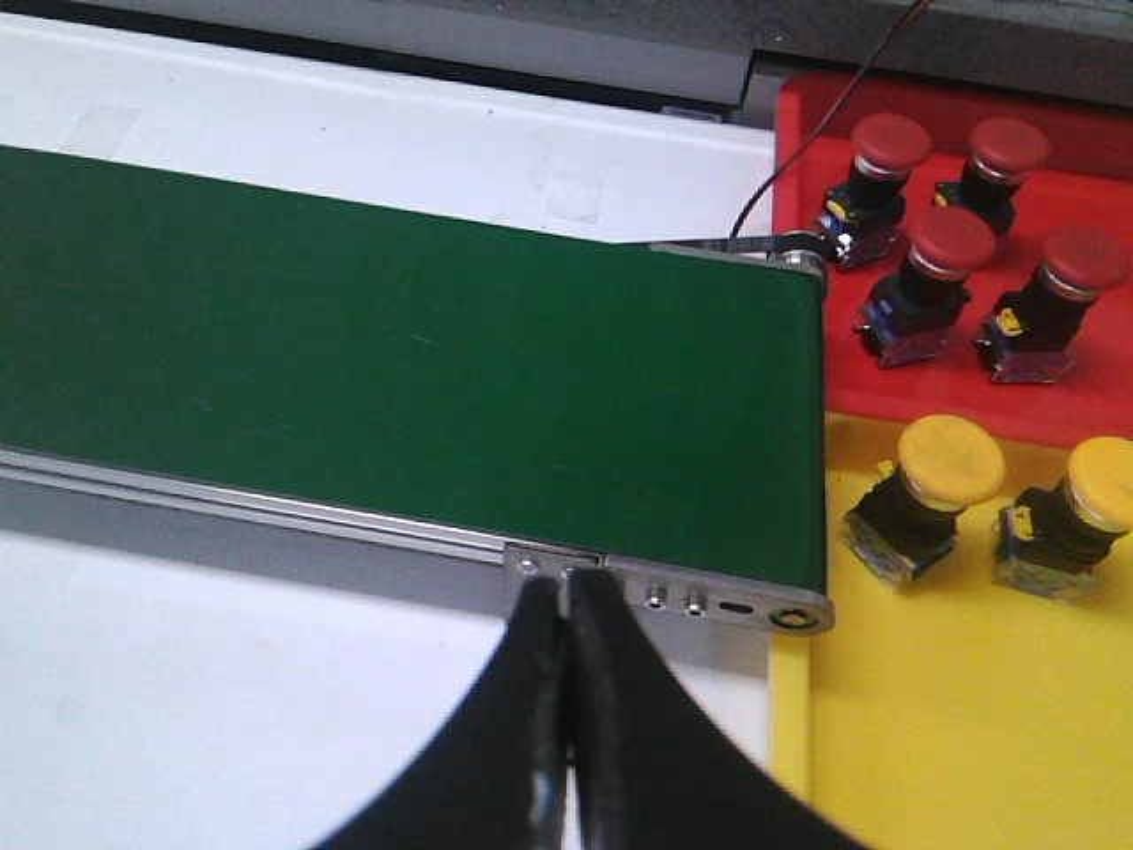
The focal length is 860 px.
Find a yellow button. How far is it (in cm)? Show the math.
Position in the image: (953, 468)
Opposite edges: (933, 415), (969, 503)
Span in the image = sqrt((969 - 933)^2 + (503 - 415)^2) = 95 px
Real span: about 3.6 cm
Distance from the camera = focal length * real span / span in the image = 860 * 3.6 / 95 = 32.6 cm
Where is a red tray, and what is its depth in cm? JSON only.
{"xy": [1084, 186], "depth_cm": 52.4}
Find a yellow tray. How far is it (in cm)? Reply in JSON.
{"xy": [958, 716], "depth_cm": 33.4}
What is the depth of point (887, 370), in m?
0.434
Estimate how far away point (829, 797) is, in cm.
31.5
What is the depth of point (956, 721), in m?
0.333
